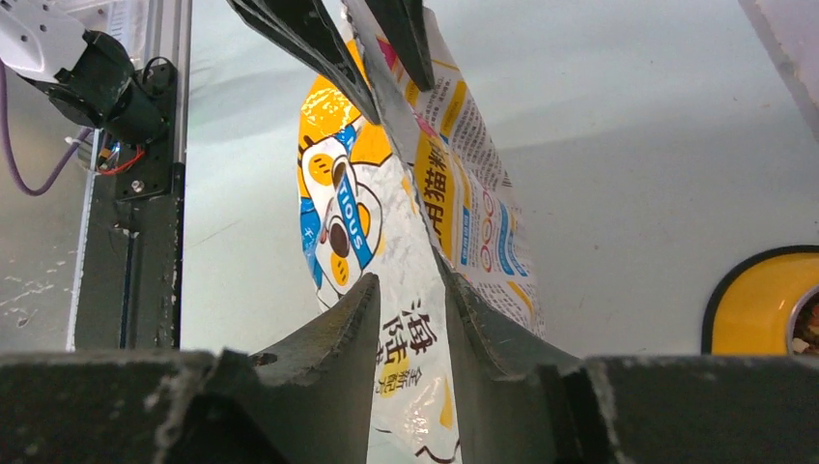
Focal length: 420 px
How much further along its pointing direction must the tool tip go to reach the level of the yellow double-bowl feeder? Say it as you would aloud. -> Four inches
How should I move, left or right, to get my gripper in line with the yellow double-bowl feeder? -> Right
